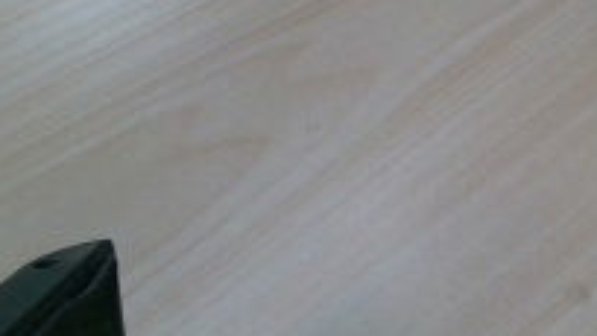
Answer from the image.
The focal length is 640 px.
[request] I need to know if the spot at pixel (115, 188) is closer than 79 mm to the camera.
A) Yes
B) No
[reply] B
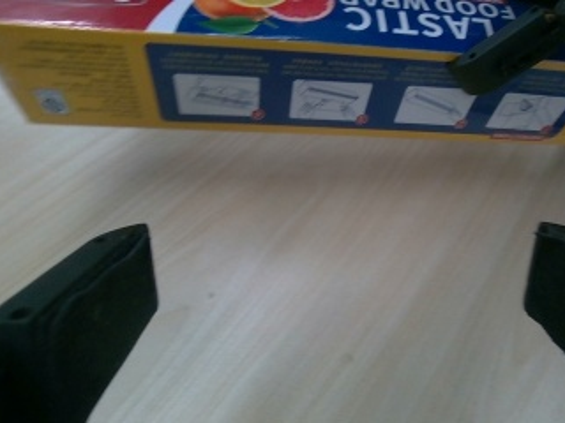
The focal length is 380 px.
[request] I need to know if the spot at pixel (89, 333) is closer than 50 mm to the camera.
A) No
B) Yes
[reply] A
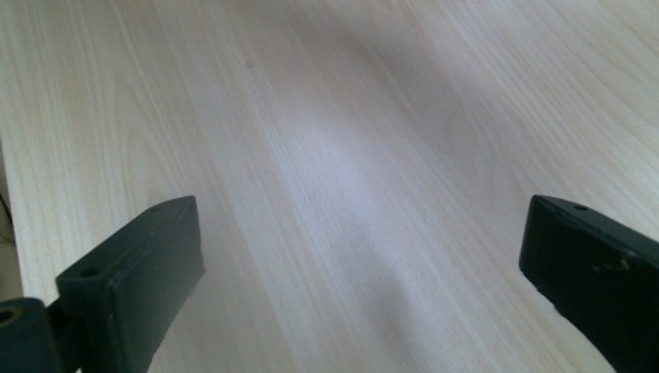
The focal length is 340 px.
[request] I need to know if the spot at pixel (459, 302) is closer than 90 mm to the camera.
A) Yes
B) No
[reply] B
